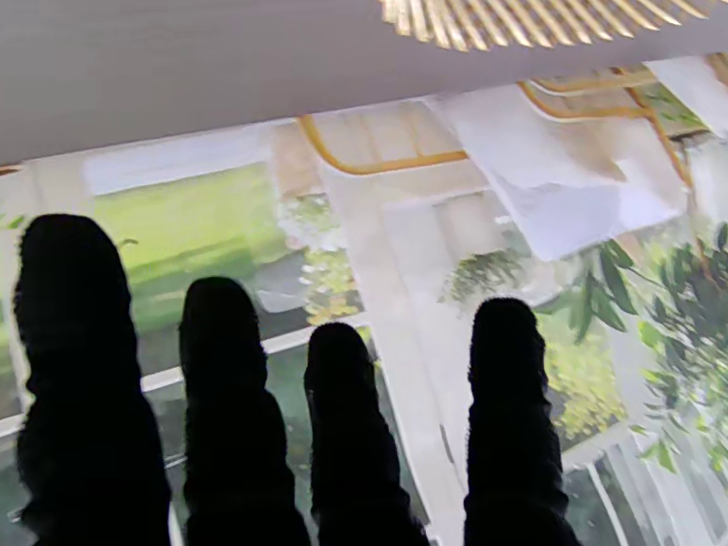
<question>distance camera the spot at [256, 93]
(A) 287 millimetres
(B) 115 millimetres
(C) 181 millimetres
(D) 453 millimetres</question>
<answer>D</answer>
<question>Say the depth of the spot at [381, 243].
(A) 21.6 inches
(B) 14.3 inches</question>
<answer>A</answer>
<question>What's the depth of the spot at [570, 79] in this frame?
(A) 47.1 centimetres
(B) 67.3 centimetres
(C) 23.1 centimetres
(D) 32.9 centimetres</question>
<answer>B</answer>
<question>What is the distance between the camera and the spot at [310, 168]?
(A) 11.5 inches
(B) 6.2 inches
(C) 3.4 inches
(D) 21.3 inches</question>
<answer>D</answer>
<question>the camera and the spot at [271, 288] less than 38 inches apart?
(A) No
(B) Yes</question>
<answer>B</answer>
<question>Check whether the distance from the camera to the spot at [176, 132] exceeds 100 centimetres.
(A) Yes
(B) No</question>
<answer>B</answer>
